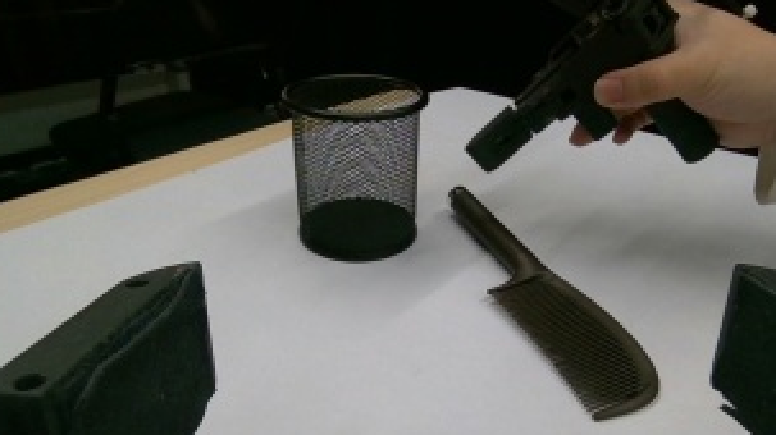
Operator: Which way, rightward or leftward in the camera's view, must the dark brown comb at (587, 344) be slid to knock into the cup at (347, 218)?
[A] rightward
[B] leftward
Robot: B
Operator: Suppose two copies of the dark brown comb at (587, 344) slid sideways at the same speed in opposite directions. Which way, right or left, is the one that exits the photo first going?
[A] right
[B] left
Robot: A
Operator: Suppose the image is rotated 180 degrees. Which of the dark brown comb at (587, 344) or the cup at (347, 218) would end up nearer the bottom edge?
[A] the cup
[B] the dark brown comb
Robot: A
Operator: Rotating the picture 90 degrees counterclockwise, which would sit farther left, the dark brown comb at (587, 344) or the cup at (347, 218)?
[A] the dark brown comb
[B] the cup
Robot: B
